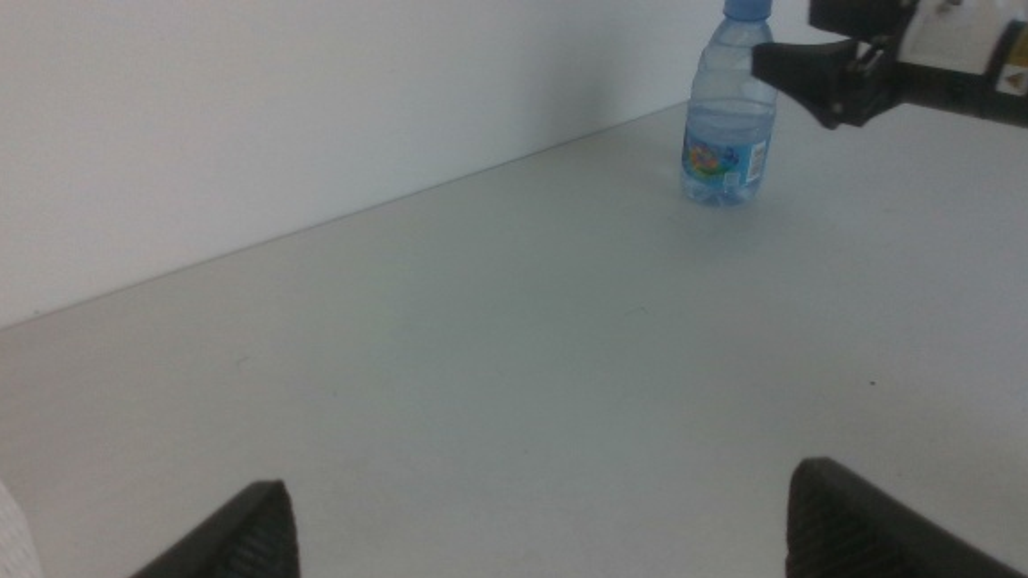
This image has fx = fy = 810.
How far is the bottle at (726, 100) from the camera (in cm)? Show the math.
Real size ≈ 6.0 cm
Endpoints: (690, 97), (774, 106)
Apparent size = sqrt((774 - 690)^2 + (106 - 97)^2) = 84 px
Distance from the camera = focal length * real size / apparent size = 810 * 6.0 / 84 = 57.9 cm
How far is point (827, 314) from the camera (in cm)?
55.7
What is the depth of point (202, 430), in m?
0.511
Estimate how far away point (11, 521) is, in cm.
43.7
